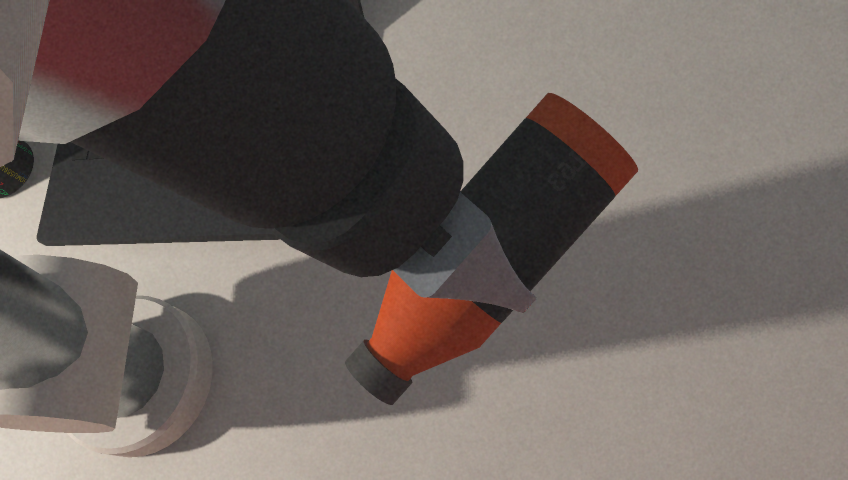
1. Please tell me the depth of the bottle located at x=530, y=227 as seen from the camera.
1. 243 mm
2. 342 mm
2
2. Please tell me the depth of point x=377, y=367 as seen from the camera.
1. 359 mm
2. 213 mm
1
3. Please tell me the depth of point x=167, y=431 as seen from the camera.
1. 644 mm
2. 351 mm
1
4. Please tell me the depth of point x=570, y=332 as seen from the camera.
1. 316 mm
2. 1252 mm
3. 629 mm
3
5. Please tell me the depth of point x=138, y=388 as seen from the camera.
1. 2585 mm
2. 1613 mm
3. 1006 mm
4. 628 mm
4
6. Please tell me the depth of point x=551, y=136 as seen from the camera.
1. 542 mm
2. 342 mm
2
